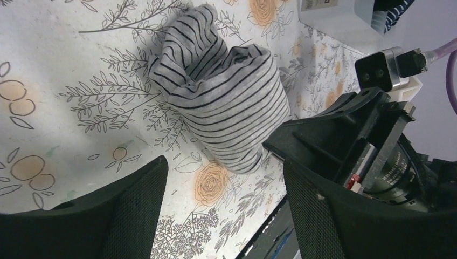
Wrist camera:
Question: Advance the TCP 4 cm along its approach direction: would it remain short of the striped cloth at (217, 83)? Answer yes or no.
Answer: no

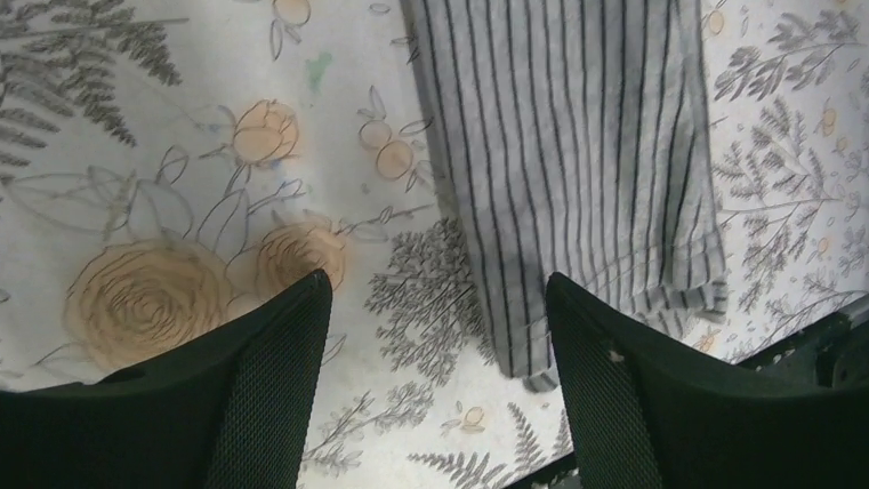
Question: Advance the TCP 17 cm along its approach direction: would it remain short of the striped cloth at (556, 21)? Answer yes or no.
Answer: no

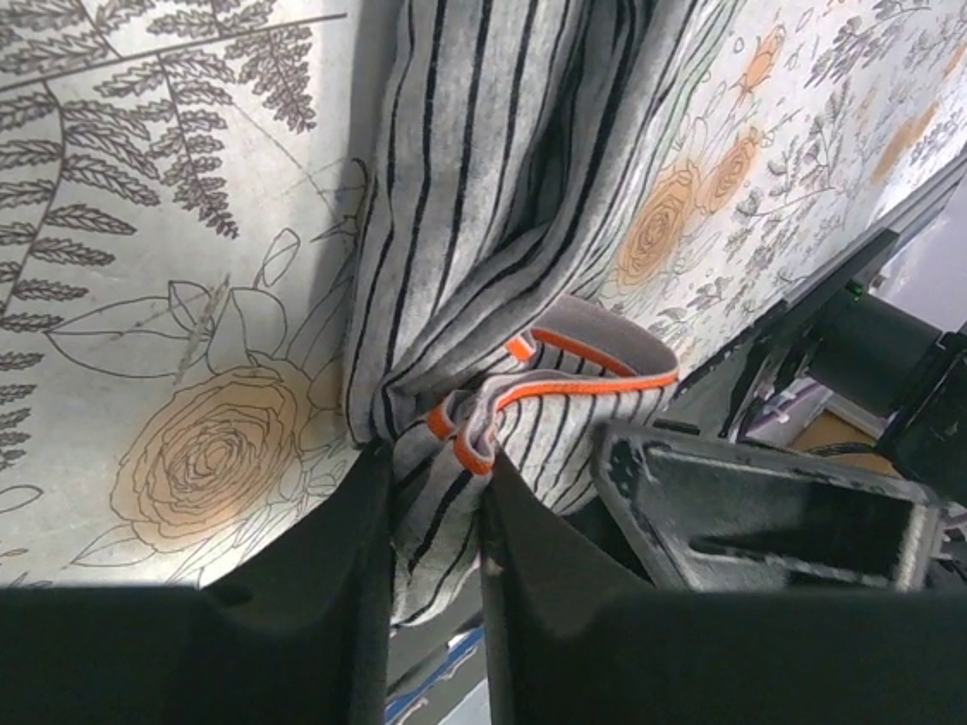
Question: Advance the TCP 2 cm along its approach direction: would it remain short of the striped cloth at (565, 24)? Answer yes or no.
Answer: yes

